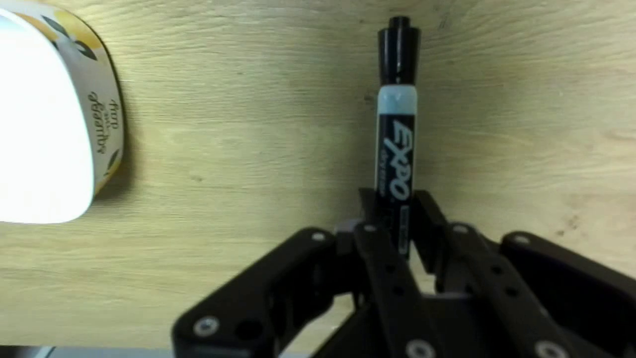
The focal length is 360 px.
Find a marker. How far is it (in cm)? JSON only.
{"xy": [398, 38], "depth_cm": 15.2}
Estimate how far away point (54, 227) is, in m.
0.405
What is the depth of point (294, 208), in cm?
38.0
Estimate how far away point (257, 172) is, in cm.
35.9
